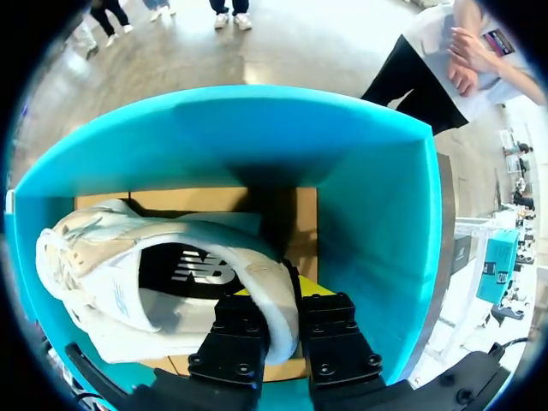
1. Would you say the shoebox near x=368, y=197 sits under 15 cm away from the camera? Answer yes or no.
yes
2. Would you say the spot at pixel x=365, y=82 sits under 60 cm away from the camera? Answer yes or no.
no
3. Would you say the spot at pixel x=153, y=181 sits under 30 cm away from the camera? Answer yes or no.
yes
